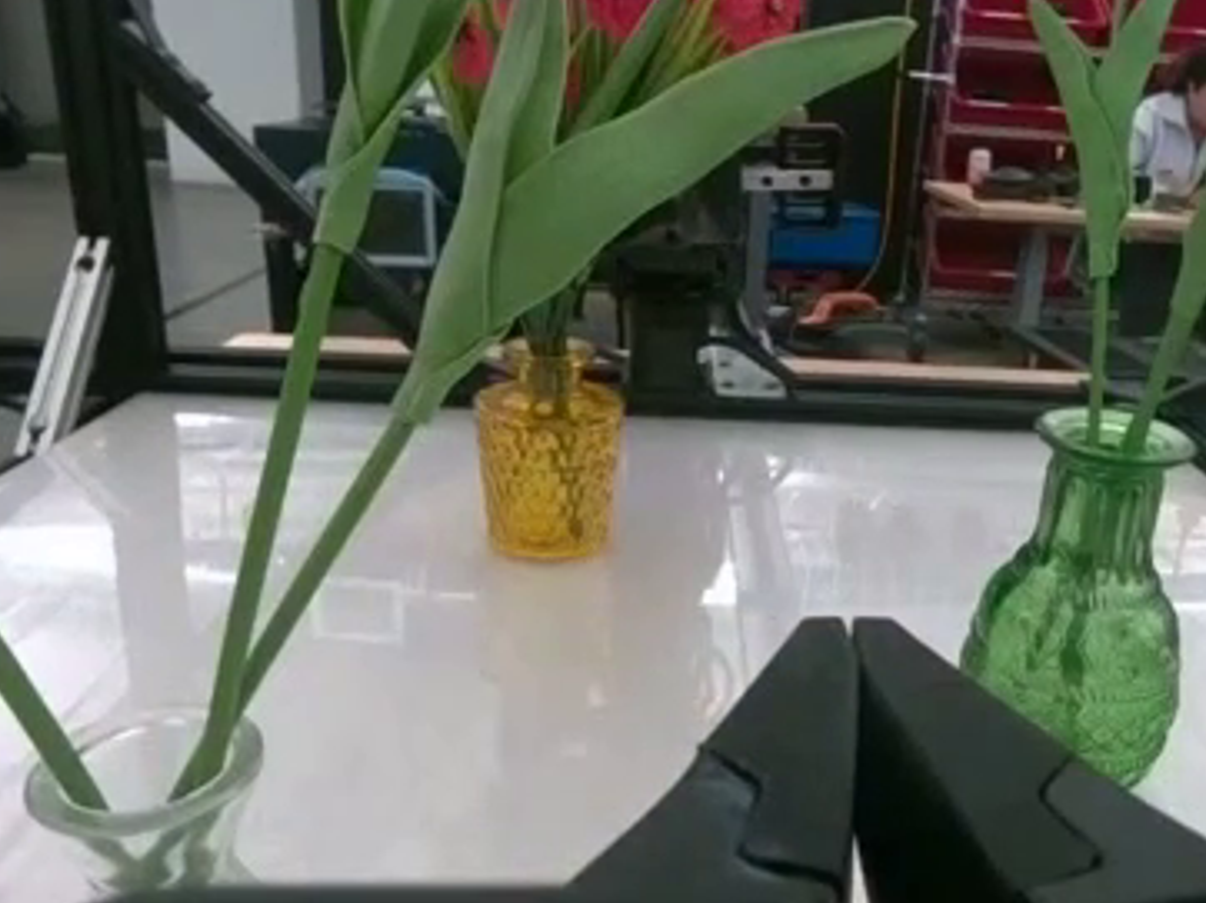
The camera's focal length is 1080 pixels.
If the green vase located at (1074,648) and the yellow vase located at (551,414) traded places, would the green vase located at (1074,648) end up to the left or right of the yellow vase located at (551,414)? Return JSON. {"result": "left"}
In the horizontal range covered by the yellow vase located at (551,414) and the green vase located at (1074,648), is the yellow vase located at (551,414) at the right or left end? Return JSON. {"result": "left"}
